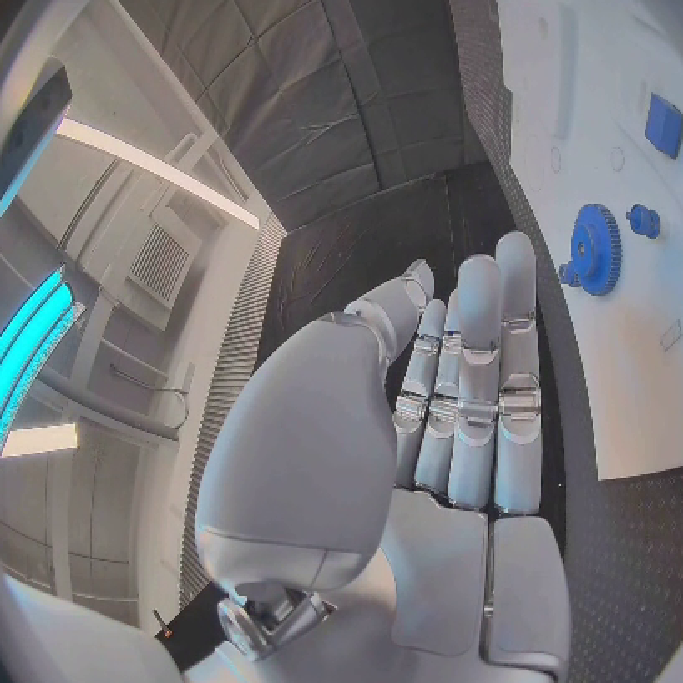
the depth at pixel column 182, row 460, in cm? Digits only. 131.9
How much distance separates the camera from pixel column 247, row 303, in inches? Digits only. 54.0
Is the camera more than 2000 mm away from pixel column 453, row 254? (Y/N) N
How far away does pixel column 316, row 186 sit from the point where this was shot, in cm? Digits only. 118.1
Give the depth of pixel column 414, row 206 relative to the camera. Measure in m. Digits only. 0.960
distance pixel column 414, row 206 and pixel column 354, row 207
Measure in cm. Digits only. 33.9
